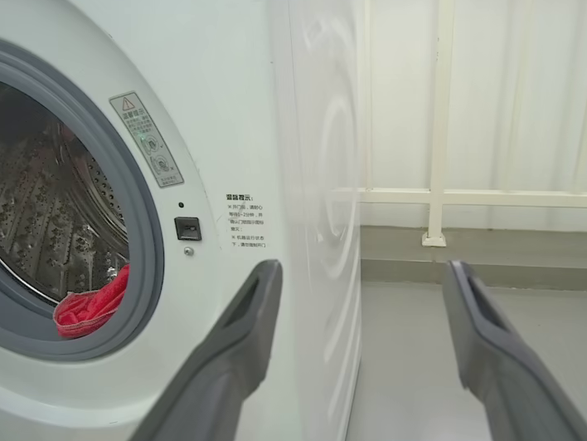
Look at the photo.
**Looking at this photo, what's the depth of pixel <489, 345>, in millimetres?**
Somewhere near 71mm.

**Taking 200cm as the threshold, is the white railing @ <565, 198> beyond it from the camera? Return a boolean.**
False

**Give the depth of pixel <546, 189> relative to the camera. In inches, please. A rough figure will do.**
Approximately 42in.

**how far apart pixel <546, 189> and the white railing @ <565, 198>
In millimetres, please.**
Around 82mm.

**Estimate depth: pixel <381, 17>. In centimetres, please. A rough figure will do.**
Around 102cm.

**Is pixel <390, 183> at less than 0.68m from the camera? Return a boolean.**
False

